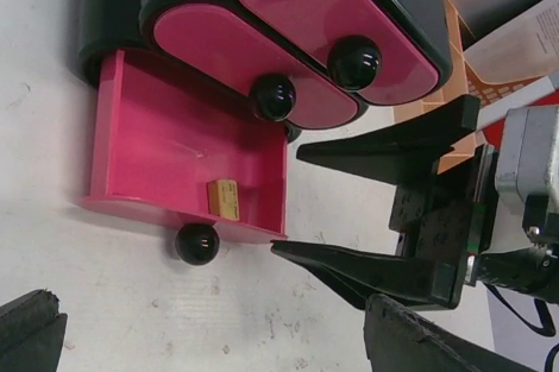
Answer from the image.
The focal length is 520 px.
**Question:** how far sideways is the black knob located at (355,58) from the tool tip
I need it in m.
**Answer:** Right 0.073 metres.

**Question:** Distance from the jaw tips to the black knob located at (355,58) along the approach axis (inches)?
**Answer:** 6.9 inches.

